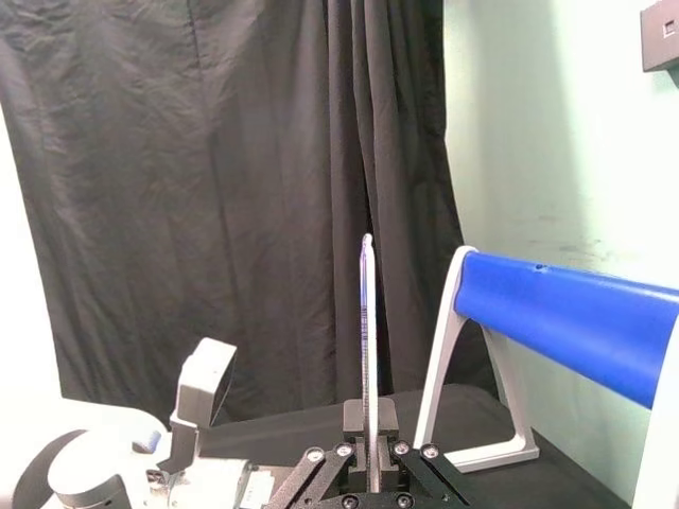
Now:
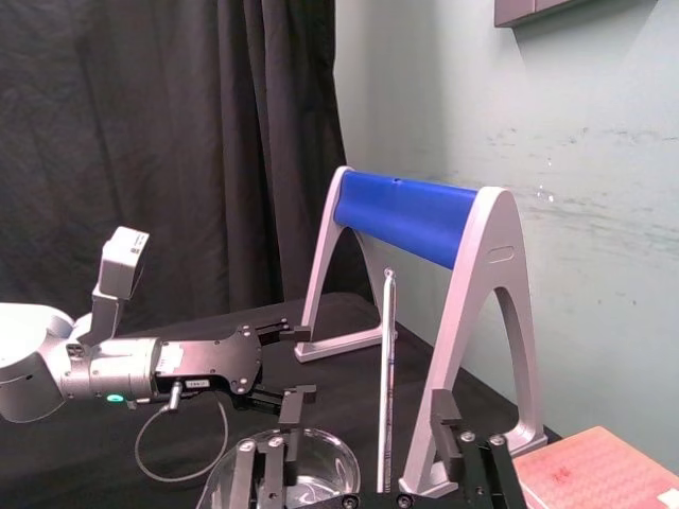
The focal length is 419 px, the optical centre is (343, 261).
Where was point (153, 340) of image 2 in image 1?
[242, 463]
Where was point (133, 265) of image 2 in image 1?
[212, 391]
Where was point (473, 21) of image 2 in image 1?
[611, 71]
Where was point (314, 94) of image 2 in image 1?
[425, 166]
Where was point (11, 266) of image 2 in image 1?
[143, 338]
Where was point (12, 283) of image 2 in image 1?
[142, 354]
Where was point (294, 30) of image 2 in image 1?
[403, 104]
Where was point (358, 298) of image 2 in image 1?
[481, 393]
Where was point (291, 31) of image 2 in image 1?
[400, 106]
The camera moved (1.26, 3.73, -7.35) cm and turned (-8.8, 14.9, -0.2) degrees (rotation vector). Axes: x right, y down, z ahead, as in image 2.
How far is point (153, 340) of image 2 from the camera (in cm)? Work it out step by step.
Match in image 1: (242, 463)
Lens distortion: small
Without the rotation = (242, 463) rotated by (8.8, -14.9, 0.2) degrees = (126, 404)
Shift in y = 404 - 340 = 64 px
Pixels from centre = 404 - 261 = 143 px
Depth = (focal length · move down - pixels from centre · move ahead) / shift = (419 · 3.73 - 143 · (-7.35)) / 64 = (1562.87 - (-1051.05)) / 64 = 2613.92 / 64 = 40.8 cm
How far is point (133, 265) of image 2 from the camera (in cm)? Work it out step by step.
Match in image 1: (212, 391)
Lens distortion: small
Without the rotation = (212, 391) rotated by (8.8, -14.9, 0.2) degrees = (86, 334)
Shift in y = 334 - 265 = 69 px
Pixels from centre = 334 - 261 = 73 px
Depth = (focal length · move down - pixels from centre · move ahead) / shift = (419 · 3.73 - 73 · (-7.35)) / 69 = (1562.87 - (-536.55)) / 69 = 2099.42 / 69 = 30.4 cm
